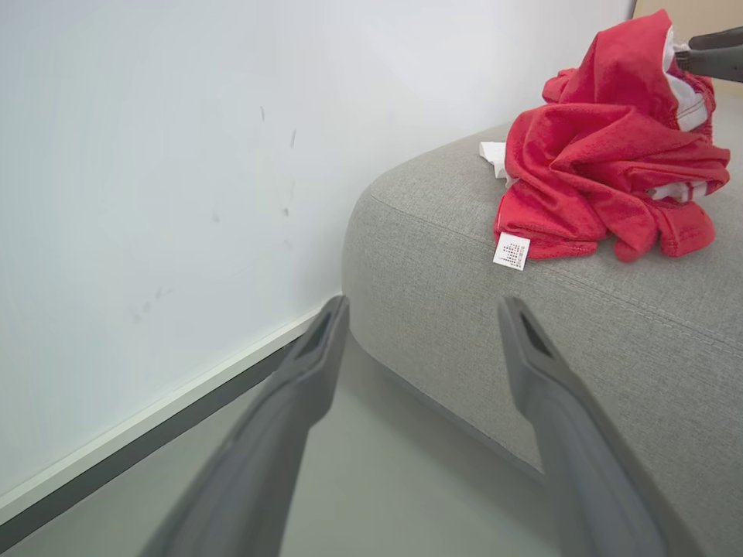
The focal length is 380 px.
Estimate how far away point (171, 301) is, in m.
0.441
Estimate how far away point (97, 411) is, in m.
0.419
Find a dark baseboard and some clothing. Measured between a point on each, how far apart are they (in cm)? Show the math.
Dark baseboard: pixel (118, 456), depth ≈ 45.2 cm
Clothing: pixel (606, 178), depth ≈ 30.2 cm
Gap across the image ≈ 60.9 cm
Depth gap = 45.2 - 30.2 = 15.0 cm
Distance = √(gap across the image² + depth gap²) = √(60.9² + 15.0²) = 62.7 cm
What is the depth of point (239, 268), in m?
0.497
